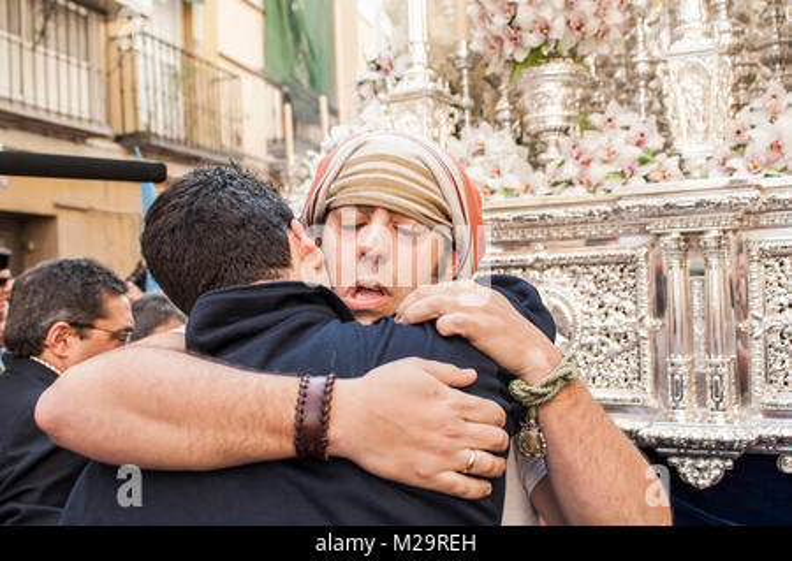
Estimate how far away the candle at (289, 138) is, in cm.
441.2
